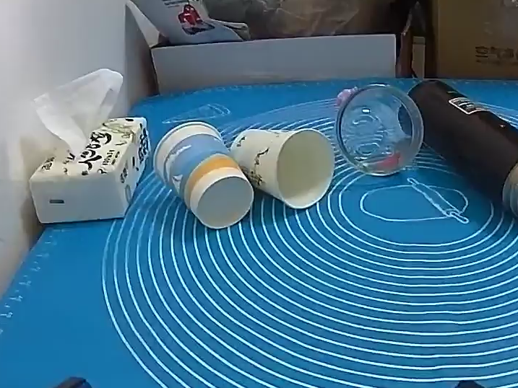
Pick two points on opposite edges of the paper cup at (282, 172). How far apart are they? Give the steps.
Actual span ≈ 5.9 cm
Opposite edges: (282, 130), (282, 200)
Apparent span = 200 - 130 = 70 px
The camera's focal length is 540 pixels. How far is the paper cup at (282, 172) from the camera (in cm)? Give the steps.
Depth = focal length · actual span / apparent span = 540 · 5.9 / 70 = 45.5 cm
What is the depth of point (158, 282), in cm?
41.0
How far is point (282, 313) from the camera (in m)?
0.371
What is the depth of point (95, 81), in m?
0.501
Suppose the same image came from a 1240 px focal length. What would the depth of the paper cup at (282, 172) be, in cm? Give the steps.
Depth = focal length · actual span / apparent span = 1240 · 5.9 / 70 = 104.5 cm
